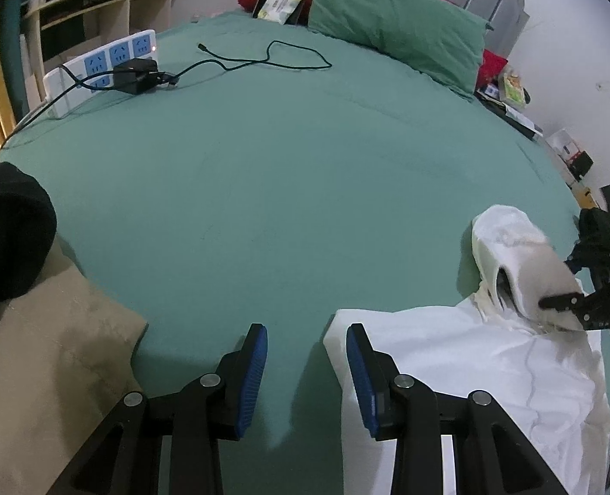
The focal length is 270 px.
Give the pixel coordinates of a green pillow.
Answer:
(396,27)

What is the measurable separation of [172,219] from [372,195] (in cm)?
16.4

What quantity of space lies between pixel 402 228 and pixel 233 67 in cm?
34.7

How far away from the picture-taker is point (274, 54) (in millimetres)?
410

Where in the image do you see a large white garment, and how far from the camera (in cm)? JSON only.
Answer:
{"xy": [461, 359], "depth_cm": 14.6}

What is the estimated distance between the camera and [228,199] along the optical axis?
185mm

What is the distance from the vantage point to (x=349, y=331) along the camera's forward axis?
0.115 metres

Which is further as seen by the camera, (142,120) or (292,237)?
(142,120)

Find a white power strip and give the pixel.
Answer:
(101, 66)

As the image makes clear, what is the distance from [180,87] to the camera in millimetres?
270

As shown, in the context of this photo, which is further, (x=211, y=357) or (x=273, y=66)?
(x=273, y=66)

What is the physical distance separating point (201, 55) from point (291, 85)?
0.644ft

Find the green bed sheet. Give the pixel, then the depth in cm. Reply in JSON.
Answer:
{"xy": [288, 195], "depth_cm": 20.0}

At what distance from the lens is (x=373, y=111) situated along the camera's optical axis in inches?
13.33

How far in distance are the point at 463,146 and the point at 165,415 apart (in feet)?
1.632

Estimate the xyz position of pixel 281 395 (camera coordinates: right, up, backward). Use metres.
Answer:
(-0.012, -0.076, -0.122)

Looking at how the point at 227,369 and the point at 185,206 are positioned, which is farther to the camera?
the point at 185,206

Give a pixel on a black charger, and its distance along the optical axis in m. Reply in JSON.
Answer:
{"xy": [138, 77], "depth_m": 0.228}

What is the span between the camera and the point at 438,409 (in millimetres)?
65

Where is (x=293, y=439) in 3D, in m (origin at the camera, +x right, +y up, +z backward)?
(-0.006, -0.098, -0.110)

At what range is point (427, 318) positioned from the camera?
165 millimetres

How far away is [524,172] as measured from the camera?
44.9cm
